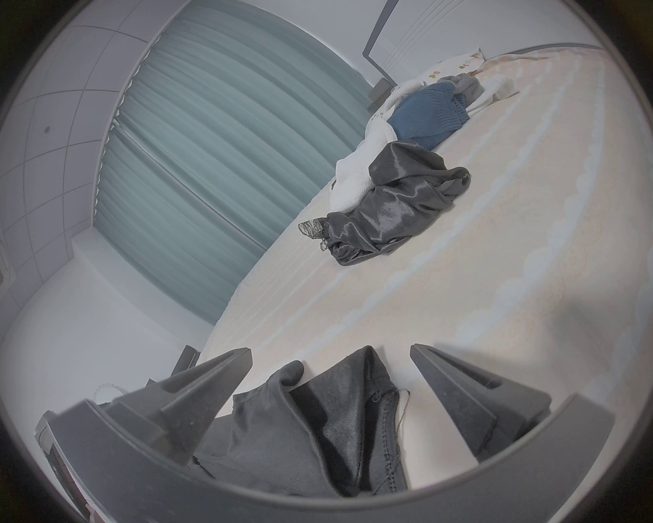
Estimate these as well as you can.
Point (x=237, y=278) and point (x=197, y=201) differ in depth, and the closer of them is point (x=197, y=201).
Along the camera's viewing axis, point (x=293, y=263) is 47cm out.
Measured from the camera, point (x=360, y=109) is 112cm away.
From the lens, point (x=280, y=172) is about 131cm away.
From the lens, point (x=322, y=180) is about 137cm away.
